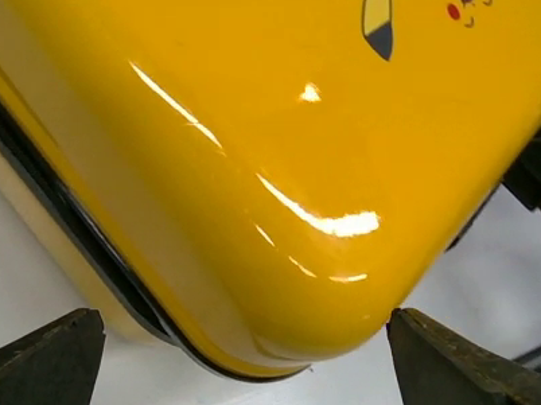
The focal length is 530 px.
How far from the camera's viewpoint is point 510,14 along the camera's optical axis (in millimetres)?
345

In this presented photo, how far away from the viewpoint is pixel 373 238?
0.766 feet

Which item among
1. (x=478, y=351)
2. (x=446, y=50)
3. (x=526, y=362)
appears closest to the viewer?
(x=478, y=351)

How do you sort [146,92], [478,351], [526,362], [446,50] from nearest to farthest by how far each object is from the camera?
1. [478,351]
2. [146,92]
3. [446,50]
4. [526,362]

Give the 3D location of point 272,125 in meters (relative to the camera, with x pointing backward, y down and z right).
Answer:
(-0.226, -0.032, 0.001)

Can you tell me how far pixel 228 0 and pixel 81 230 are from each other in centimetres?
13.8

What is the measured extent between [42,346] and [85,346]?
2.6 centimetres

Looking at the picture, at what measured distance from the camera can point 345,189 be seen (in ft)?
0.77

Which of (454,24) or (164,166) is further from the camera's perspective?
(454,24)

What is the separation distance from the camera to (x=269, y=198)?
0.22 m

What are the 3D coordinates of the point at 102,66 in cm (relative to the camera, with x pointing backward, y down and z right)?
(-21.0, -5.3, -6.6)

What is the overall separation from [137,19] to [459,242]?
51.9 cm

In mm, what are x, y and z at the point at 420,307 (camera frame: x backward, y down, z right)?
(-565, 113, 162)

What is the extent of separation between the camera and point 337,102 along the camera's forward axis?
0.25m

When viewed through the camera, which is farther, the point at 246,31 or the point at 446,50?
the point at 446,50

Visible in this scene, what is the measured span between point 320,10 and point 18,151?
0.556 feet

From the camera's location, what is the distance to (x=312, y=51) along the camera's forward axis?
24.9 cm

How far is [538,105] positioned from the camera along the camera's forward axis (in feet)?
1.13

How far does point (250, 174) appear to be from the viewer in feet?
0.71

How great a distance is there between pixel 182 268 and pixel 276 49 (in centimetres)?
10.6

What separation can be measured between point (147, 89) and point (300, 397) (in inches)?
13.16

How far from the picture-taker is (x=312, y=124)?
23.7 centimetres

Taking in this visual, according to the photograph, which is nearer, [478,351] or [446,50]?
[478,351]
